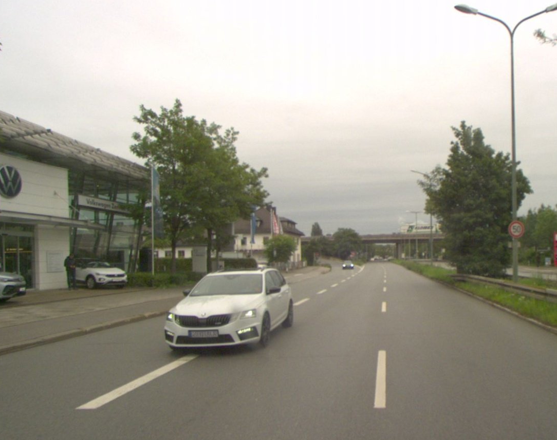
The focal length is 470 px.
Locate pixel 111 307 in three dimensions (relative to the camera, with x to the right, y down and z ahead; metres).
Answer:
(-5.82, 3.26, 17.88)

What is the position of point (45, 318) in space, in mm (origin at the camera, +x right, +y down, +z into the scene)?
(-6786, 3039, 15139)

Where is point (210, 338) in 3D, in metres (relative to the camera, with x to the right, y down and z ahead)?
(-1.06, 1.98, 7.90)

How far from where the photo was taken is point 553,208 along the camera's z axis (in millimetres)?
57671

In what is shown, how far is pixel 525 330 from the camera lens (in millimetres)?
9071

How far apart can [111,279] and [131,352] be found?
16052 mm

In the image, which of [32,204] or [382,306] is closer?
[382,306]

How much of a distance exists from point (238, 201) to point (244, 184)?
4.40 meters

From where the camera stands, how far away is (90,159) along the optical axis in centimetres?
2691

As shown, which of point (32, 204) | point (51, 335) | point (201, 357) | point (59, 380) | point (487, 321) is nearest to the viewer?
point (59, 380)

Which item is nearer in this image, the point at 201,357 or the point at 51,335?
the point at 201,357

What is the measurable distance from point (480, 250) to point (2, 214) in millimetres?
19532

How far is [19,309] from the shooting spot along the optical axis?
57.0ft

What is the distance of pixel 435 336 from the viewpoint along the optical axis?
923cm

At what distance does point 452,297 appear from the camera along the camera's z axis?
17.1 m

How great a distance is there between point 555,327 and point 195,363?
22.4 ft

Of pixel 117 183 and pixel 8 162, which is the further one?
pixel 117 183

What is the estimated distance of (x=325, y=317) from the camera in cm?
1348

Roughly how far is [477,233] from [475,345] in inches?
514

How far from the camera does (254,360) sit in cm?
807

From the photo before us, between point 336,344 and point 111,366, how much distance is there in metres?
4.06

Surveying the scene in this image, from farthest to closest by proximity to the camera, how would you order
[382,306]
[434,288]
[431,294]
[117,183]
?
[117,183], [434,288], [431,294], [382,306]

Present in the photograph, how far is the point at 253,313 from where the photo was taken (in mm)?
8367
